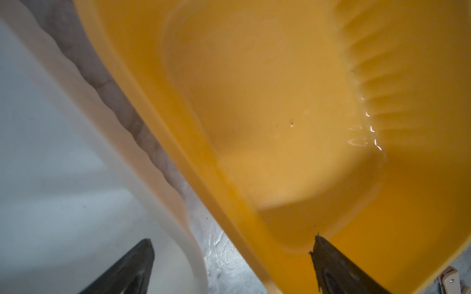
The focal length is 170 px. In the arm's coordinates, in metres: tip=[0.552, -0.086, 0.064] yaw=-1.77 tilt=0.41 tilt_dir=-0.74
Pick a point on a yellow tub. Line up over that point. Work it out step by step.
Yellow tub: pixel (303, 105)
Spot straight below the gripper: (233, 246)
Gap right in the image ≈ 0.069 m
Gap up in the image ≈ 0.081 m
Image right, in the arm's axes = (cos(yaw), sin(yaw)) = (cos(-1.77), sin(-1.77)) = (-0.198, -0.980)
Image up, in the arm's axes = (-sin(yaw), cos(yaw)) = (0.980, -0.198)
Move = gap right × image right + gap up × image up = 0.069 × (-0.198, -0.980) + 0.081 × (0.980, -0.198) = (0.066, -0.084) m
New position = tip + move = (0.552, -0.086) + (0.066, -0.084) = (0.618, -0.170) m
Distance to move = √(0.066² + (-0.084)²) = 0.107 m
Lined up already (within 0.02 m)? 0.107 ≥ 0.02, so no
